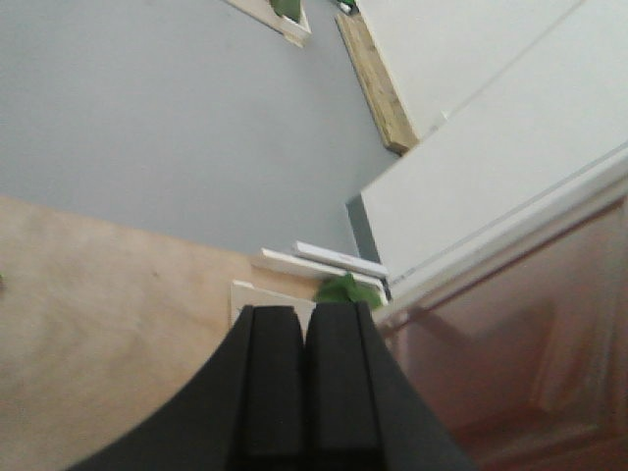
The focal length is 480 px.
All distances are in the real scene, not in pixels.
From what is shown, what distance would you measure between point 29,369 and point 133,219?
1.926 ft

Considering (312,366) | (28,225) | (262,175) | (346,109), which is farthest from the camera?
(346,109)

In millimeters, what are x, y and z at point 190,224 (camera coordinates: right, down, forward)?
(-391, 35, 1694)

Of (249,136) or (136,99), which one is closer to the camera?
(136,99)

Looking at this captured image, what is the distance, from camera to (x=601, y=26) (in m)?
1.410

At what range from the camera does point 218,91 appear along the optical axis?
7.204ft

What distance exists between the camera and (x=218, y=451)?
67mm

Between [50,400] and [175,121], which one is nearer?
[50,400]

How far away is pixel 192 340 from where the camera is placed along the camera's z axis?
4.478 feet

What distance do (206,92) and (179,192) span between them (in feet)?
1.976

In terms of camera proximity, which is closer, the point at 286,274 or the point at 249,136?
the point at 286,274

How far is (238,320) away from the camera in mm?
106

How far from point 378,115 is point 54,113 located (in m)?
1.785

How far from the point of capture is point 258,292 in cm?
159.0

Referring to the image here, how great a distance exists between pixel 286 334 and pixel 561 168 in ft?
4.828

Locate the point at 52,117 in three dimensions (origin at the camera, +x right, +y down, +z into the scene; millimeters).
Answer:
(-765, -296, 1496)

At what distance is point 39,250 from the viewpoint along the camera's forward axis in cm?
125.1

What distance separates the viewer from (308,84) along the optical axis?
2.677m

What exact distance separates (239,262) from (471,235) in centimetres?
76.1

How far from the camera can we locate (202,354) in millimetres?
1356

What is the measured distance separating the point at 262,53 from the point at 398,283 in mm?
1465

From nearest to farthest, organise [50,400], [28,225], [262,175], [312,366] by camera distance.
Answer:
[312,366]
[50,400]
[28,225]
[262,175]

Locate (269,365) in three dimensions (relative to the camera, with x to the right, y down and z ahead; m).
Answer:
(-0.006, 0.028, 0.091)
